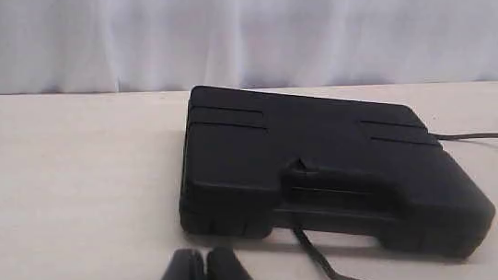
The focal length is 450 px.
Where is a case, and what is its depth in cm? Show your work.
Position in the image: (322, 165)
Opposite edges: (184, 158), (475, 185)
Size in the image = √((475 - 184)² + (185 - 158)²) = 292 px
Physical size ≈ 25.7 cm
Distance from the camera = focal length · physical size / size in the image = 450 · 25.7 / 292 = 39.6 cm
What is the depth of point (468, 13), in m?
0.720
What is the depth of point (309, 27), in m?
0.678
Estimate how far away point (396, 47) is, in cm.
73.1
